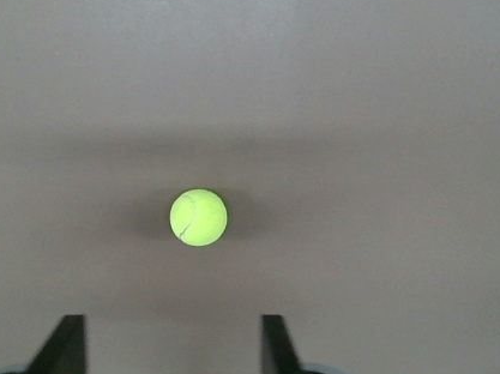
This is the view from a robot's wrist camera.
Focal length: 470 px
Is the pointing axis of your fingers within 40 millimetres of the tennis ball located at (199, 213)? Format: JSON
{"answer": true}
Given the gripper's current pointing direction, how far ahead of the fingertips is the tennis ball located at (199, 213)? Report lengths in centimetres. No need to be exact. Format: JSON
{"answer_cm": 34}
